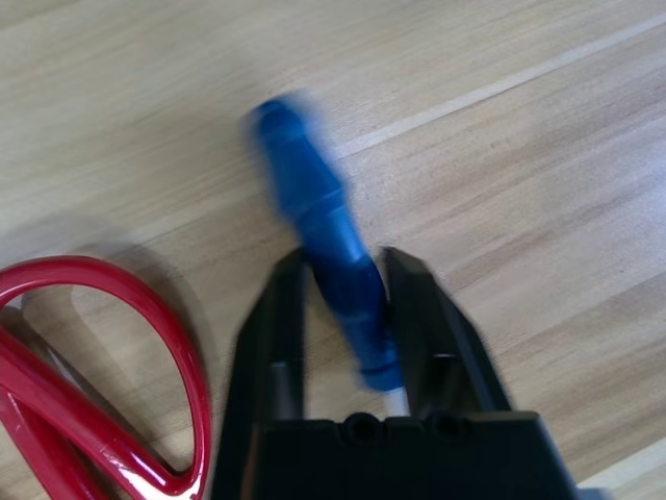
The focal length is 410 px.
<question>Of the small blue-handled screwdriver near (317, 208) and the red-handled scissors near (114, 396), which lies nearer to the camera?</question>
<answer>small blue-handled screwdriver</answer>
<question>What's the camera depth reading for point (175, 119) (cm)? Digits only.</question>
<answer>13.3</answer>
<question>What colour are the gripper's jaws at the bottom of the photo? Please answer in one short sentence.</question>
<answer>The gripper's jaws are black.</answer>
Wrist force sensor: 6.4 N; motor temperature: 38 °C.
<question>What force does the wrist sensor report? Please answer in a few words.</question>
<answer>6.4 N</answer>
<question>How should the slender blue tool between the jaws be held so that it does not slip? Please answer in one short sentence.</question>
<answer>It should be gripped firmly around its blue handle.</answer>
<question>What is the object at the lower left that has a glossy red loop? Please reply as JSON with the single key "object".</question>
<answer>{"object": "scissors"}</answer>
